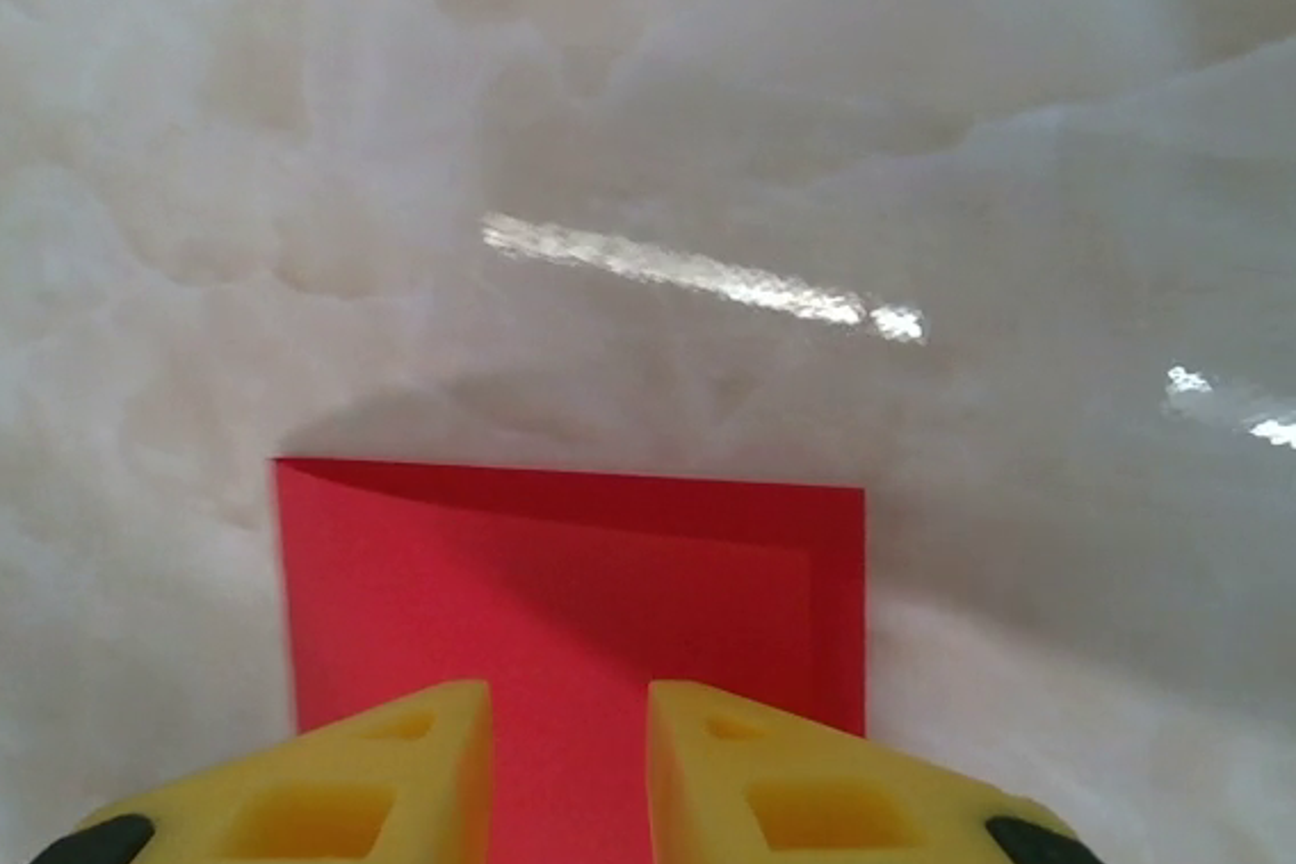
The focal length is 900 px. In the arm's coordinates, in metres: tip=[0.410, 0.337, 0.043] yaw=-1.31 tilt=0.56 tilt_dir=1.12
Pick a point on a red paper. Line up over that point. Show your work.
Red paper: pixel (569, 589)
Where the gripper would land: (671, 622)
Error right in the picture: about -0.016 m
Error up in the picture: about 0.003 m
Picture right, in the arm's axes = (cos(yaw), sin(yaw)) = (cos(-1.31), sin(-1.31)) = (0.258, -0.966)
Picture up, in the arm's axes = (-sin(yaw), cos(yaw)) = (0.966, 0.258)
Move = error right * picture right + error up * picture up = -0.016 * (0.258, -0.966) + 0.003 * (0.966, 0.258) = (-0.001, 0.016) m
New position = tip + move = (0.410, 0.337) + (-0.001, 0.016) = (0.409, 0.353) m
Length of the move = sqrt((-0.001)^2 + 0.016^2) = 0.016 m
Lined up before moving (within 0.02 m)? 0.016 < 0.02, so yes
